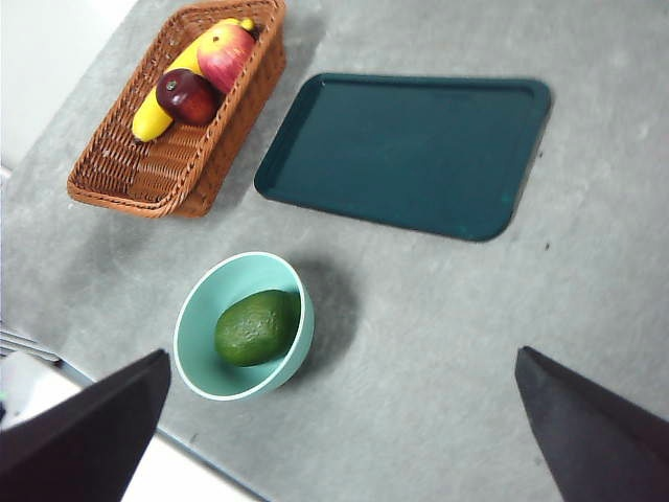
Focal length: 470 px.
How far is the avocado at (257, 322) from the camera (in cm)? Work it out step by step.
Actual size: about 5.7 cm
Edges: (257, 293), (257, 364)
Size in pixels = 364 - 293 = 71 px
Distance from the camera = focal length * actual size / size in pixels = 470 * 5.7 / 71 = 37.7 cm
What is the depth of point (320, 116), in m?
0.510
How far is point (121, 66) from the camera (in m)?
0.739
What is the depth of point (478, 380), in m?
0.333
